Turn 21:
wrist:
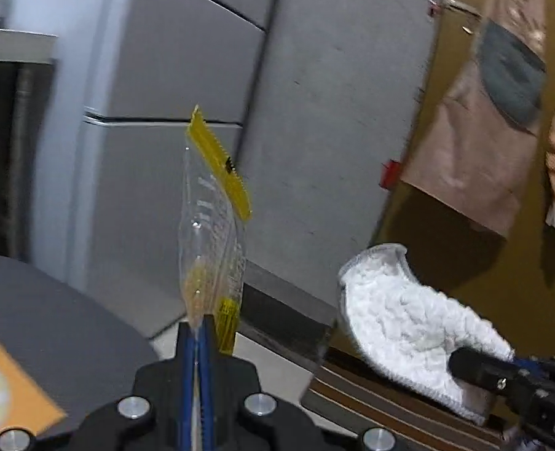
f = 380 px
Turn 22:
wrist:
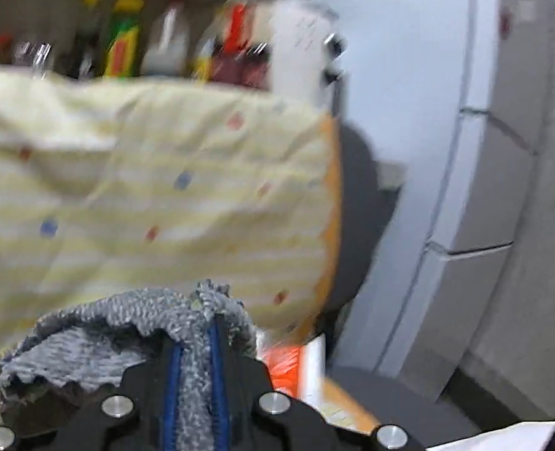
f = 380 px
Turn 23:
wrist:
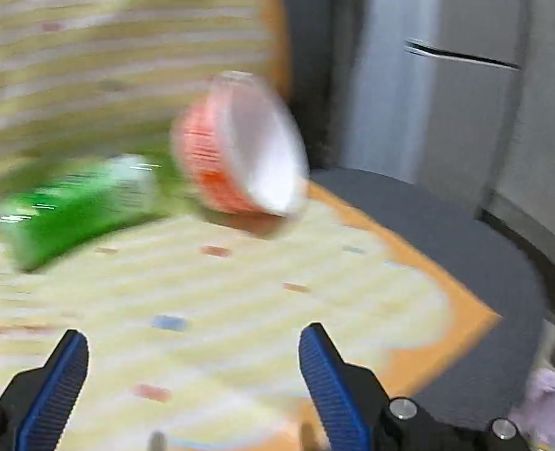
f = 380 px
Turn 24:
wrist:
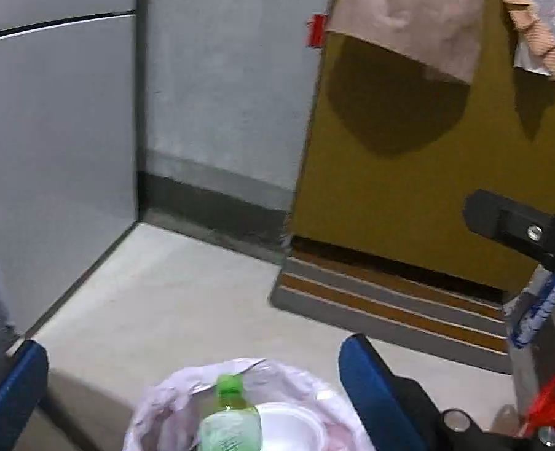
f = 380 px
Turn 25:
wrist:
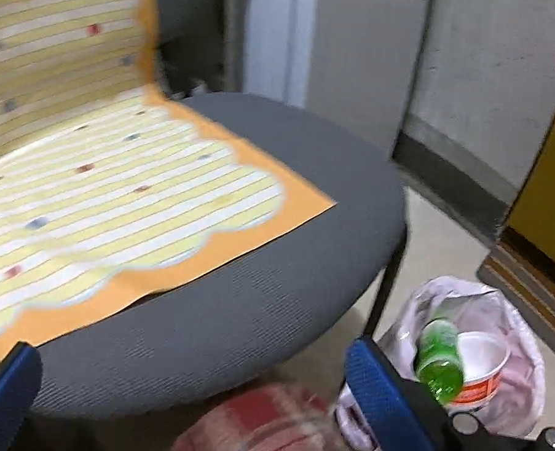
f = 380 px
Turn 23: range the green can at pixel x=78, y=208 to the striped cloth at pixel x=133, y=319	125 mm
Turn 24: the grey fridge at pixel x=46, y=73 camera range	521 mm
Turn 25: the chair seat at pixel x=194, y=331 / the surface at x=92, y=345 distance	64 mm
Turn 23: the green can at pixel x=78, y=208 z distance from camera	300 mm
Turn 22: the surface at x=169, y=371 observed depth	85 mm
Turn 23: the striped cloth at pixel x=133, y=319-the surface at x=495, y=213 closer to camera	the striped cloth at pixel x=133, y=319
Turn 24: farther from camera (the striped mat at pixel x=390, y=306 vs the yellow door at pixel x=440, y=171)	the striped mat
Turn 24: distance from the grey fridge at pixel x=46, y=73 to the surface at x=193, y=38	411 mm
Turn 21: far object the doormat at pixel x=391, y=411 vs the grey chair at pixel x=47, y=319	the doormat
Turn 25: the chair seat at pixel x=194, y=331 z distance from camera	225 mm
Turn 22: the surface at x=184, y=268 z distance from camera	370 mm
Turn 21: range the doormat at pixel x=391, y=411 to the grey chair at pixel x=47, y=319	1004 mm
